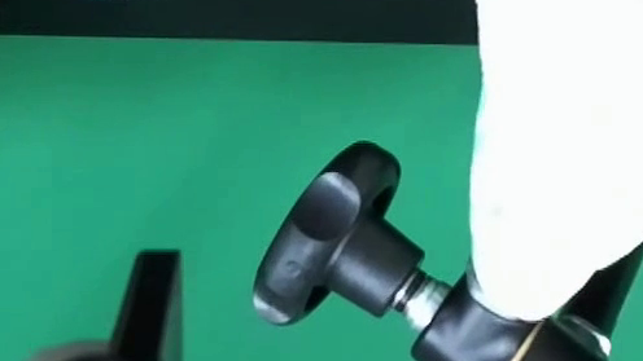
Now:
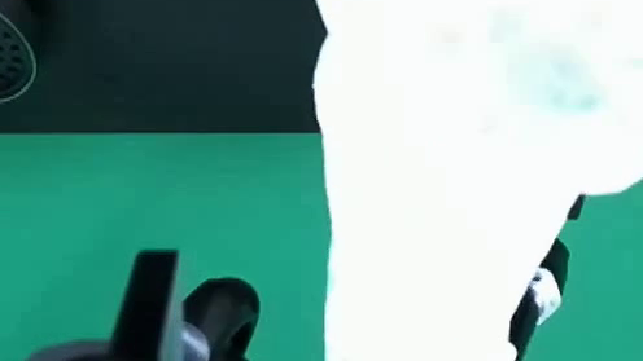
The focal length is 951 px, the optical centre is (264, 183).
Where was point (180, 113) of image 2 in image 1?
[305, 21]
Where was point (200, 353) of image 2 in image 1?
[351, 202]
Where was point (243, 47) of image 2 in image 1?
out of view
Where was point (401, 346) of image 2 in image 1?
[553, 192]
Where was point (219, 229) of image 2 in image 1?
[329, 147]
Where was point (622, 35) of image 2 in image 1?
out of view
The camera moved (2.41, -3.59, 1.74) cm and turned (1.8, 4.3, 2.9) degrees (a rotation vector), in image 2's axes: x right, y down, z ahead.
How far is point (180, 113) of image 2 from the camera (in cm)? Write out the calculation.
Same point in image 1: (305, 21)
Lens distortion: small
Corrected for the turn = (305, 21) rotated by (-1.8, -4.3, -2.9) degrees = (226, 52)
Disparity in y = 52 - 113 = -61 px
Pixels from centre = 52 - 183 = -131 px
Depth = (focal length * move down - pixels from centre * move ahead) / disparity = (951 * (-3.59) - (-131) * 1.74) / (-61) = (-3414.09 - (-227.94)) / (-61) = -3186.15 / (-61) = 52.2 cm
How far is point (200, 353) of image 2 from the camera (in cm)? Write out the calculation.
Same point in image 1: (351, 202)
Lens distortion: small
Corrected for the turn = (351, 202) rotated by (-1.8, -4.3, -2.9) degrees = (281, 229)
Disparity in y = 229 - 353 = -124 px
Pixels from centre = 229 - 183 = 46 px
Depth = (focal length * move down - pixels from centre * move ahead) / disparity = (951 * (-3.59) - 46 * 1.74) / (-124) = (-3414.09 - 80.04) / (-124) = -3494.13 / (-124) = 28.2 cm
